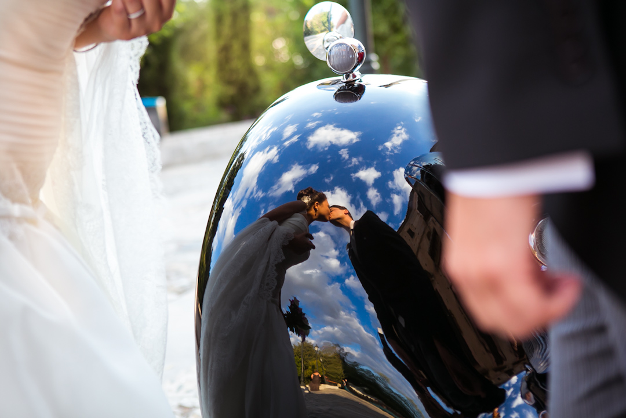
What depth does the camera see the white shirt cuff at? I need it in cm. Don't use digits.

forty-six centimetres

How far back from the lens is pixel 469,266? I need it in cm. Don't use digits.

forty-seven centimetres

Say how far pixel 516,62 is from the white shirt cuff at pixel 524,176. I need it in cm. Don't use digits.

seven centimetres

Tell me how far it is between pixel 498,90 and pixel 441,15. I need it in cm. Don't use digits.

six centimetres

